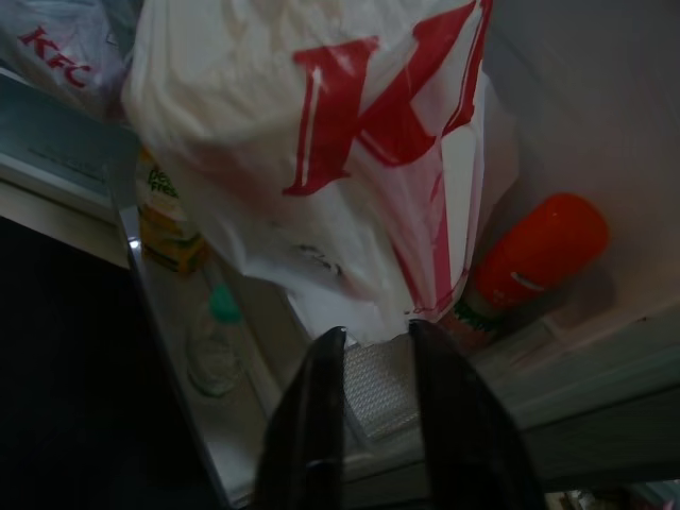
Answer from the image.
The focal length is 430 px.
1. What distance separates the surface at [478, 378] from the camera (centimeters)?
Somewhere near 8.7 cm.
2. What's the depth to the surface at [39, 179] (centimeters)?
It's about 78.4 cm away.
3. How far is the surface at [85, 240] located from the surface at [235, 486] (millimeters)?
About 603 mm.
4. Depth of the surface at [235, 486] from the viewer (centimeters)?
46.7 cm or so.
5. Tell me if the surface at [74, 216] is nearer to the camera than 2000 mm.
yes
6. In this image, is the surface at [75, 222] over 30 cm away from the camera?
yes
